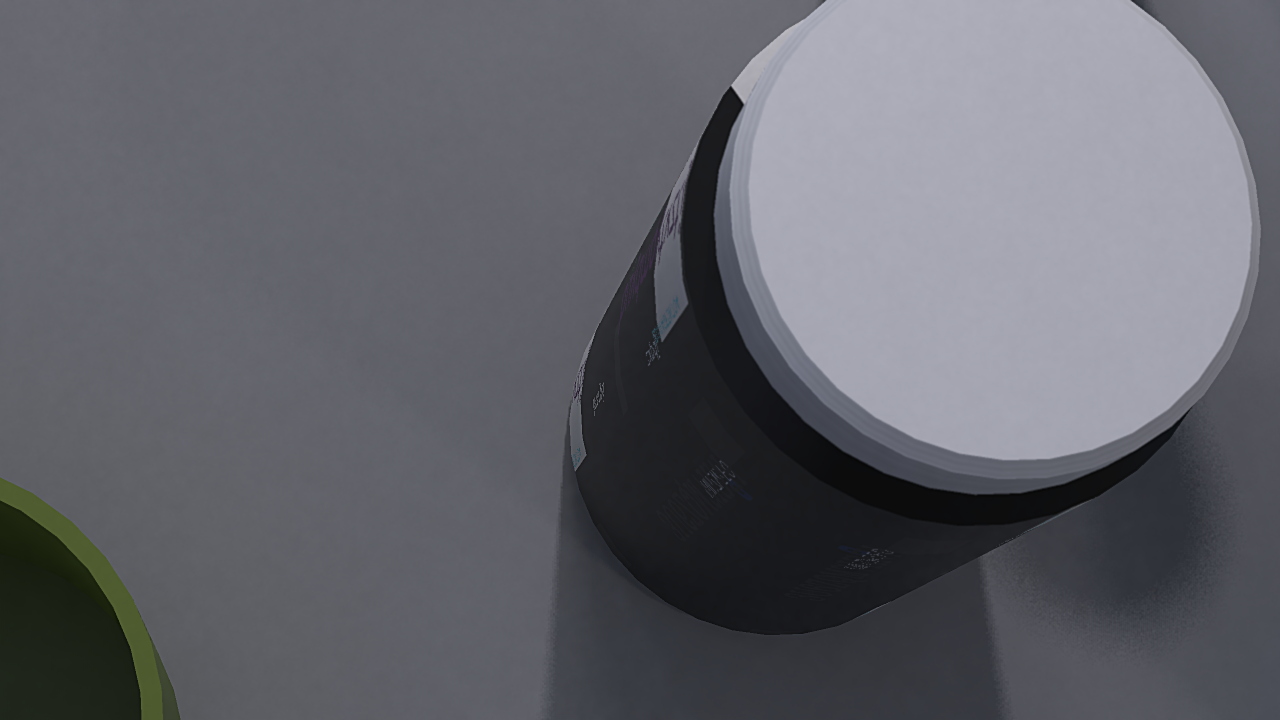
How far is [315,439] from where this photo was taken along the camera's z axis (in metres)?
0.435

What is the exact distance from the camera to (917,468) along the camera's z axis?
296mm

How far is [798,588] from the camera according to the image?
37.6 cm

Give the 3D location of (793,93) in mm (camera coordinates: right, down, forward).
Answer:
(19, -33, 299)

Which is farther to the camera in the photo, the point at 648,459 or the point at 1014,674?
the point at 1014,674

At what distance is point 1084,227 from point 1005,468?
0.107 ft

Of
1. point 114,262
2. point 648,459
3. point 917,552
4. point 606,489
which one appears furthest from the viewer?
point 114,262

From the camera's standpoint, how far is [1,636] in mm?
415

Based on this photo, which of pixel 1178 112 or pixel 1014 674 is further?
pixel 1014 674

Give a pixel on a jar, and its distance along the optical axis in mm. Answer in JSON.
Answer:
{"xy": [913, 303], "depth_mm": 295}

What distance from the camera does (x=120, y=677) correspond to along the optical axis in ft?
1.366

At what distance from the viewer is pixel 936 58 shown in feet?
0.993

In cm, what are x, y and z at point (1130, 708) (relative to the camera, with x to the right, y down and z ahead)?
(9.1, 6.5, 44.5)

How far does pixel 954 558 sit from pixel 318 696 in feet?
0.436

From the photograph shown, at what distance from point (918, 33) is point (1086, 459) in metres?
0.058

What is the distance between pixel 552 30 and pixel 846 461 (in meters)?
0.175

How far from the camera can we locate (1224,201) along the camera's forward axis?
304 mm

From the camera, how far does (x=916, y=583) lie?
14.81 inches
